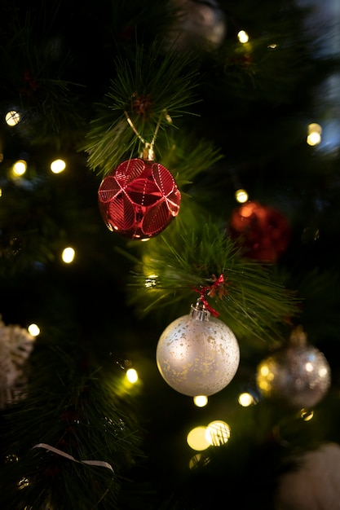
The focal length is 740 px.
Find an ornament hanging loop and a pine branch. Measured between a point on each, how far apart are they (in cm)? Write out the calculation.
Ornament hanging loop: at (147, 145), depth ≈ 59.3 cm
Pine branch: at (199, 270), depth ≈ 57.9 cm
Difference across the image ≈ 10.9 cm
Depth difference = 59.3 - 57.9 = 1.4 cm
Straight-line distance = sqrt(difference across the image^2 + depth difference^2) = sqrt(10.9^2 + 1.4^2) = 11.0 cm
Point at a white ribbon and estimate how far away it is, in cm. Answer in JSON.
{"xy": [73, 459], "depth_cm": 54.5}
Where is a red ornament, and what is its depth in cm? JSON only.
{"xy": [139, 199], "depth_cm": 57.2}
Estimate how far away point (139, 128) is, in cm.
58.1
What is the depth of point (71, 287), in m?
0.776
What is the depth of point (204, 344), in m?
0.586
